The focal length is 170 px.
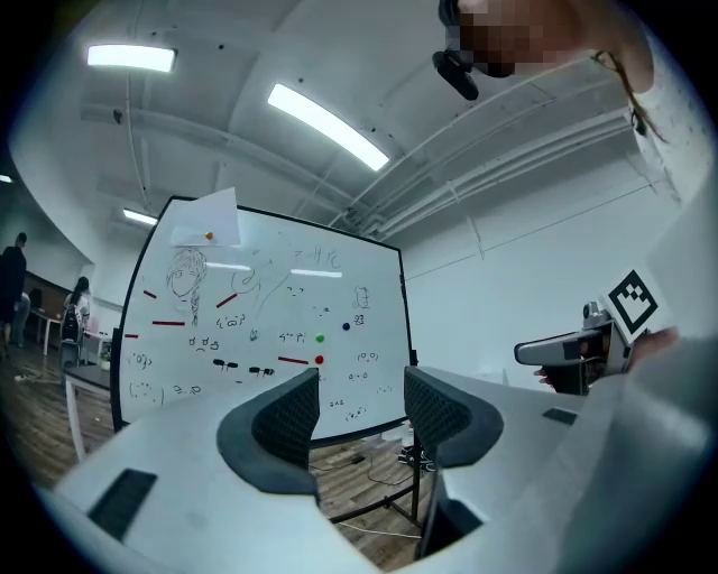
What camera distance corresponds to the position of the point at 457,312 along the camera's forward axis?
1950mm

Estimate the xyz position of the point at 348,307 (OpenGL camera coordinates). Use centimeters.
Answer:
(-5.4, -9.1, -69.9)

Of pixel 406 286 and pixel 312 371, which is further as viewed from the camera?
pixel 406 286

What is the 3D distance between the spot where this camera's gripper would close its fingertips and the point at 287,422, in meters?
0.065

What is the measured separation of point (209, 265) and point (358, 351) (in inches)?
25.68

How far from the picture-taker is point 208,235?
1.647 feet

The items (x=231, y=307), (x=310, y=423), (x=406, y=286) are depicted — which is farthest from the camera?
(x=406, y=286)

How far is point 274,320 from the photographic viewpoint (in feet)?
1.788

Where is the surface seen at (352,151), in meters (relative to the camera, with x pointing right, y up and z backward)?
(-0.079, 1.259, -1.342)

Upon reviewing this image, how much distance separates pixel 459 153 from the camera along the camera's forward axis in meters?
1.692

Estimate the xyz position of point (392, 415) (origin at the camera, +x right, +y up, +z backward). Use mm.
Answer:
(133, -560, -623)

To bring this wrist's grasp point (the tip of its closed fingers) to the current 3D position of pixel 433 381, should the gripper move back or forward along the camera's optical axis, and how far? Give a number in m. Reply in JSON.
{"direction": "back", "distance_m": 0.038}

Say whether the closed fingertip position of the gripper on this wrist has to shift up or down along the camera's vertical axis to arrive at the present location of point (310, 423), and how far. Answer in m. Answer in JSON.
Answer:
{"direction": "down", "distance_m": 0.022}

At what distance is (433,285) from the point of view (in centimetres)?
228.2

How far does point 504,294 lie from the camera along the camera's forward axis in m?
1.551

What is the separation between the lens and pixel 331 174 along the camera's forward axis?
84.30 inches

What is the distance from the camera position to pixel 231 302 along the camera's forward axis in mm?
492

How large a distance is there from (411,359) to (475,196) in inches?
96.31

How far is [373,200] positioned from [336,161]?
946mm

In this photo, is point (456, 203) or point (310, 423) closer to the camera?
point (310, 423)

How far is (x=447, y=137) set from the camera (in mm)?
1641

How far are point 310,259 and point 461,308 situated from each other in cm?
194.4

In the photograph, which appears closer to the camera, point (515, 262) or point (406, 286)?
point (515, 262)

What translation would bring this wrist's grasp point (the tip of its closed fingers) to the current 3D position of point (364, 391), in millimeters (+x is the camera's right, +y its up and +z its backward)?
(3, -367, -498)

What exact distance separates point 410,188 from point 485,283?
165.6 centimetres

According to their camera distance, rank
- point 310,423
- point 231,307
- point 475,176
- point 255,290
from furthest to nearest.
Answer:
1. point 475,176
2. point 255,290
3. point 231,307
4. point 310,423

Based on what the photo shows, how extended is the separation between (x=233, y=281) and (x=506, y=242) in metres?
2.465
